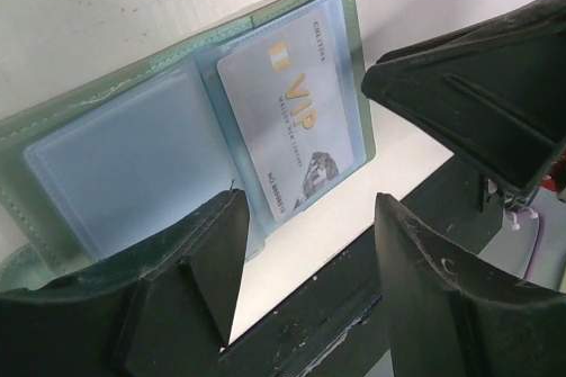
With respect to the fingers, the pale credit card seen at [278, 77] is located on the left.
The gripper's remaining advance to be level with the pale credit card is 0.058 m.
From the fingertips, the distance to the grey-green bifold card holder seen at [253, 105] comes to 0.052 m.
